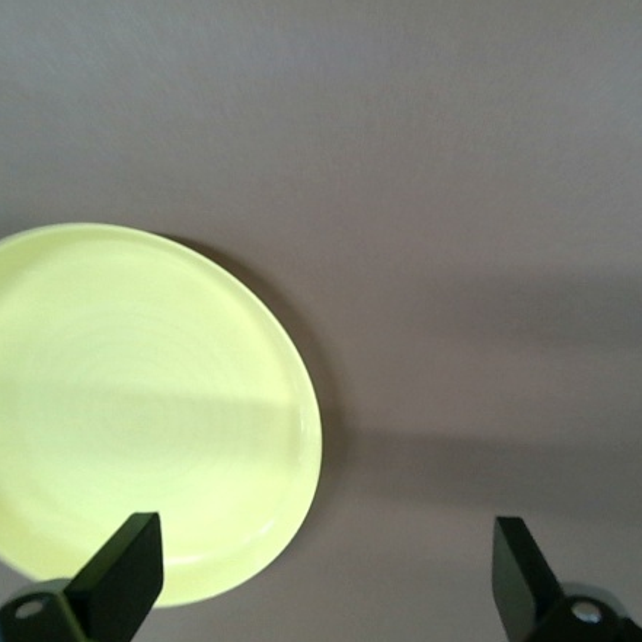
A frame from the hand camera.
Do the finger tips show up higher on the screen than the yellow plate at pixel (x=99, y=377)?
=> no
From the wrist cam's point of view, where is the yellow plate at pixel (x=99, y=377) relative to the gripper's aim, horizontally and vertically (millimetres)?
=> 113 millimeters left and 24 millimeters up
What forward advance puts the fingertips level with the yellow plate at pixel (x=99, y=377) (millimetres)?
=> 99 millimeters
